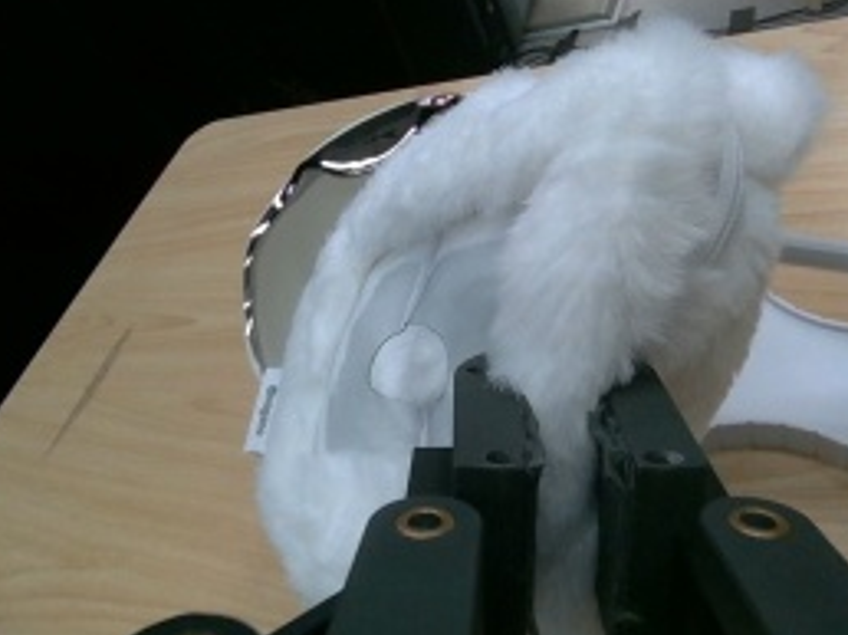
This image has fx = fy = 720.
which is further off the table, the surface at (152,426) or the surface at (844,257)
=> the surface at (844,257)
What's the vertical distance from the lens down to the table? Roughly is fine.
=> around 24 cm
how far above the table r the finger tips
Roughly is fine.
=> around 15 cm
